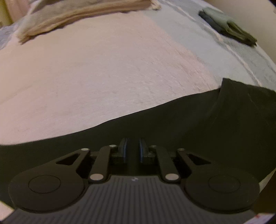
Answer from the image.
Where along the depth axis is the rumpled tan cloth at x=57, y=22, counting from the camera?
Maybe 39.4 centimetres.

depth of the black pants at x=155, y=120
Estimated at 18.8 centimetres.

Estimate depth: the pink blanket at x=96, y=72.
27.8 centimetres or so.

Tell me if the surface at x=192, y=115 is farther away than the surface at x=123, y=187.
Yes

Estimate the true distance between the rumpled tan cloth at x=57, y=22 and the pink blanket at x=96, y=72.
About 41.6 centimetres.

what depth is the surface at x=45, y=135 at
Roughly 20.2 centimetres.

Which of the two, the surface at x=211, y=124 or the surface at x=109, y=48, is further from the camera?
The surface at x=109, y=48, I'd say.

